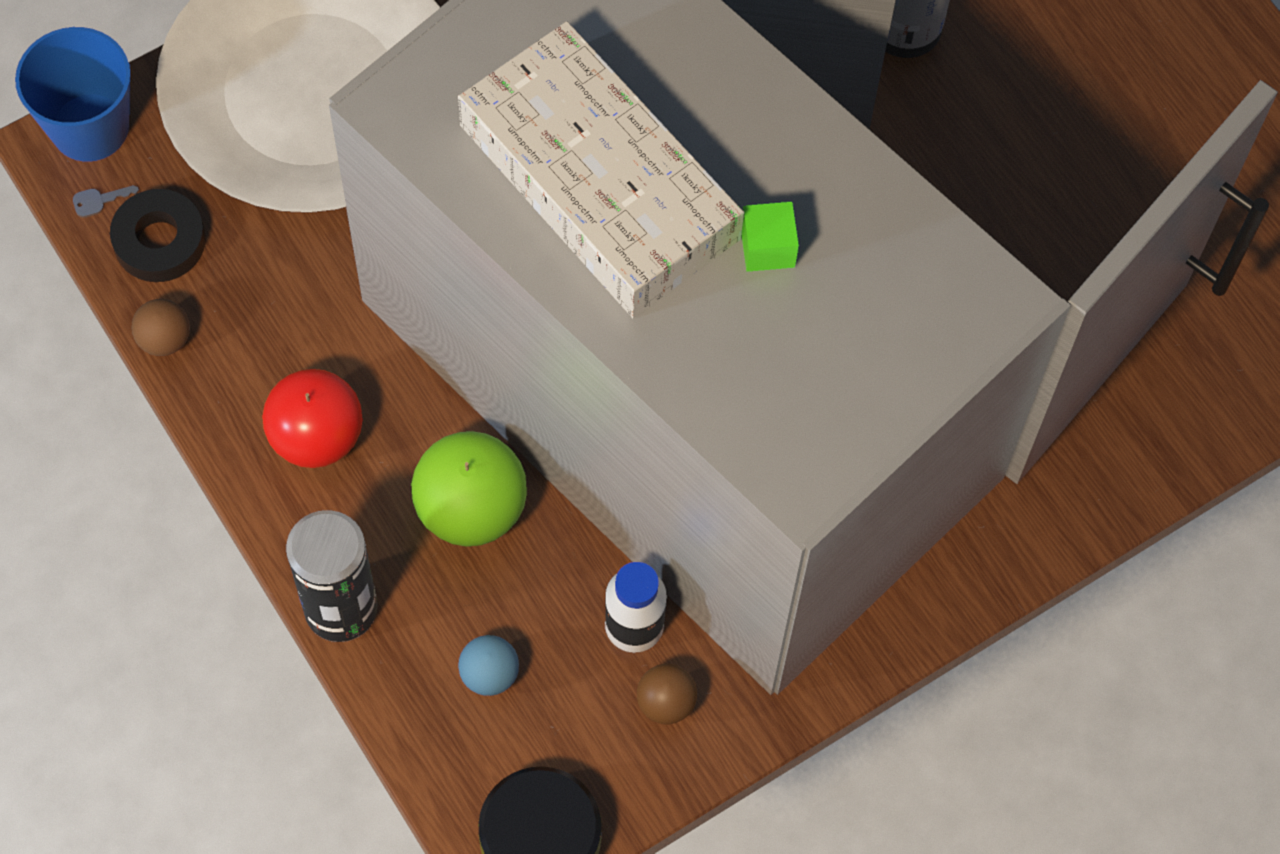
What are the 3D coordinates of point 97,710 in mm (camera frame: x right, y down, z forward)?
(-541, 283, 2711)

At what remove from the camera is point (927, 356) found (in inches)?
67.80

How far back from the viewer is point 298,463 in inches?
77.68

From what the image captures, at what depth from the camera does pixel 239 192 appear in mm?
2069

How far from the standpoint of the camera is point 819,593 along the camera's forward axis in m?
1.791

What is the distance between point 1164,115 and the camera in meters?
2.136

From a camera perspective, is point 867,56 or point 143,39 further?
point 143,39

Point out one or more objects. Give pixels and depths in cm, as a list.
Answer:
- block [769,236]: 171.8 cm

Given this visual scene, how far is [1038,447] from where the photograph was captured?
1974 mm

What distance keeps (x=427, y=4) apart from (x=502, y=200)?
1.404 feet

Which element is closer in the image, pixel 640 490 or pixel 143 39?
pixel 640 490

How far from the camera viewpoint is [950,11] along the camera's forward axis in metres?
2.169

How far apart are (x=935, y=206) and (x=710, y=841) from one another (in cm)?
106.9

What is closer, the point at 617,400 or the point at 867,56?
the point at 617,400

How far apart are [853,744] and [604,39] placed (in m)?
1.098

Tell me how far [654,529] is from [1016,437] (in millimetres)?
270

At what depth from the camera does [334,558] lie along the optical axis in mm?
1837

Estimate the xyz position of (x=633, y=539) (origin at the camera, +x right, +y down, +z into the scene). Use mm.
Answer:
(-5, 80, 1940)
